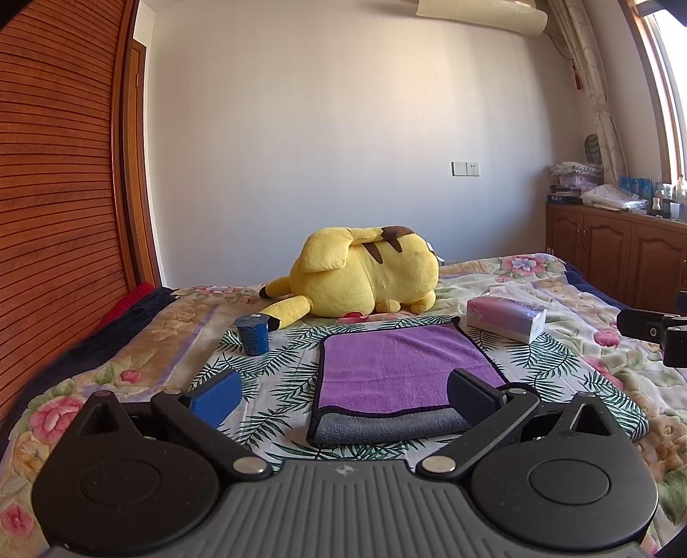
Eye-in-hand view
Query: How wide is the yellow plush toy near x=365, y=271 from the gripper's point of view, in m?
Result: The yellow plush toy near x=365, y=271: about 0.212m.
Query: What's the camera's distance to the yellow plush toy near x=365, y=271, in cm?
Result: About 77.2cm.
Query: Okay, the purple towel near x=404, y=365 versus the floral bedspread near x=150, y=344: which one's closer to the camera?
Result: The purple towel is closest.
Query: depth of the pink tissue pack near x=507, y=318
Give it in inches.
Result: The camera is 21.6in from the pink tissue pack near x=507, y=318.
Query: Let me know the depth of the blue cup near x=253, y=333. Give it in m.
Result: Looks like 0.557m.
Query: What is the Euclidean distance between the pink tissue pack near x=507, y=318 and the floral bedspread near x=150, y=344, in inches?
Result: That's roughly 28.9in.
